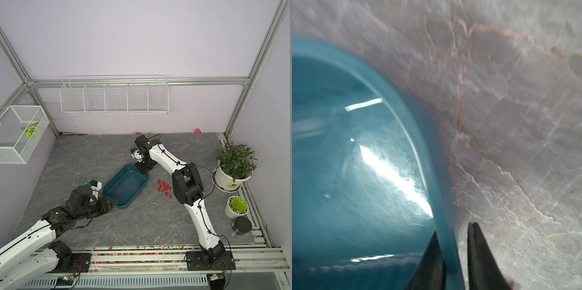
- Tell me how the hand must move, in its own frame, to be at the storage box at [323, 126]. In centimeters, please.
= left: 10.2, then up: 4.2, then forward: 5.3
